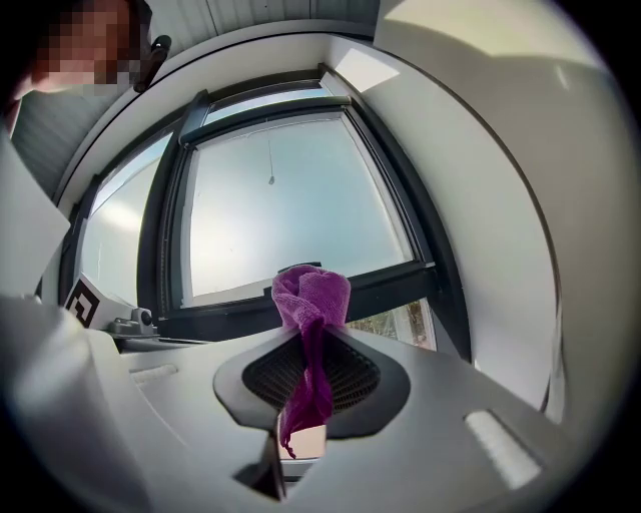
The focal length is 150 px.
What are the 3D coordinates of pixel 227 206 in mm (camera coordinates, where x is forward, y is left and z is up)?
(484, 323, 156)

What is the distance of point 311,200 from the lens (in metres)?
0.494

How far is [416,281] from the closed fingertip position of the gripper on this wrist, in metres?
0.389

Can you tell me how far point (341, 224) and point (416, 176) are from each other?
0.947 feet

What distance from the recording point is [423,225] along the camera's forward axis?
1.278 ft

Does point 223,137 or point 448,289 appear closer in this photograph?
point 448,289

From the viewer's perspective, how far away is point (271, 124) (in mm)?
568

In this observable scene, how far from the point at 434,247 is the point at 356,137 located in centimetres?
54.1

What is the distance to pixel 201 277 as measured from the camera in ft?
1.387

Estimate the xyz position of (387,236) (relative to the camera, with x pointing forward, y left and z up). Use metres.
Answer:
(0.466, -0.224, 0.044)

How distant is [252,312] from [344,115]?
902 mm

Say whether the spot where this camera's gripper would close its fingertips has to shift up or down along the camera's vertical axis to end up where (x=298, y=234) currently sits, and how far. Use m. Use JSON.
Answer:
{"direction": "up", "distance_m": 0.101}

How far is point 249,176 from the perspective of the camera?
1.693 feet

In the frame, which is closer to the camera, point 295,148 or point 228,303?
point 228,303

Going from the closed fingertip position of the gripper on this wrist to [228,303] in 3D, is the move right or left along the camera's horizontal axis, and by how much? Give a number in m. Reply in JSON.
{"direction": "left", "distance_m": 0.240}

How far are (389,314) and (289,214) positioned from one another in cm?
50.3

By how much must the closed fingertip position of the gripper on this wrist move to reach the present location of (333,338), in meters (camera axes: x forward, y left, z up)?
(-0.020, -0.016, -0.001)

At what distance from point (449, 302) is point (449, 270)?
9.4 cm

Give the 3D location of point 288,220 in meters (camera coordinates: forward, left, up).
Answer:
(0.473, 0.093, 0.095)

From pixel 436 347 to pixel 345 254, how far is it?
18.05 inches

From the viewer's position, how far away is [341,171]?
1.737 feet

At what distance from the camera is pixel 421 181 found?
39.4 centimetres

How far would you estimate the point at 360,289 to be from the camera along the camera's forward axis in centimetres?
37.5

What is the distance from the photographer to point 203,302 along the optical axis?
398mm

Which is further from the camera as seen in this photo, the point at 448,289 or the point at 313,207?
the point at 313,207
